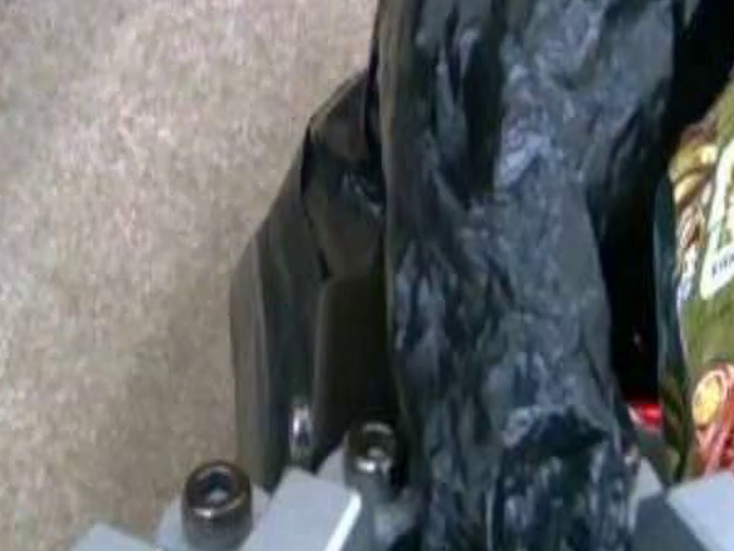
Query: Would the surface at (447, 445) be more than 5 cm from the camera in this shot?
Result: Yes
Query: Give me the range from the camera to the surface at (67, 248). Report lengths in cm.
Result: 33.8
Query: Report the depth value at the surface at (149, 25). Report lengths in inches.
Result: 14.8
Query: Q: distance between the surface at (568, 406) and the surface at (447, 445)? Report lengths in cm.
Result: 1.5
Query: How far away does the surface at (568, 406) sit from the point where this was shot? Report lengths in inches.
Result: 3.7
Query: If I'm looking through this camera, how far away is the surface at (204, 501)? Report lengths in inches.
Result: 3.8
